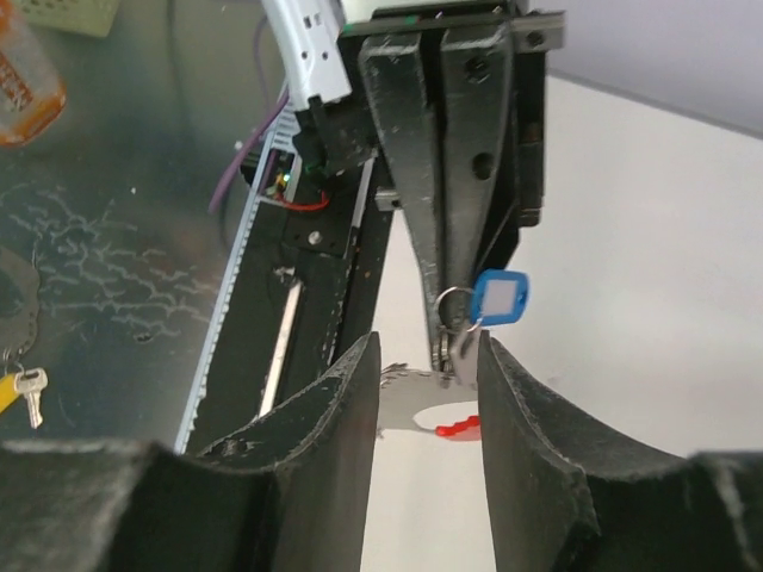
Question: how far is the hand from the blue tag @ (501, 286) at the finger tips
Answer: 5.7 cm.

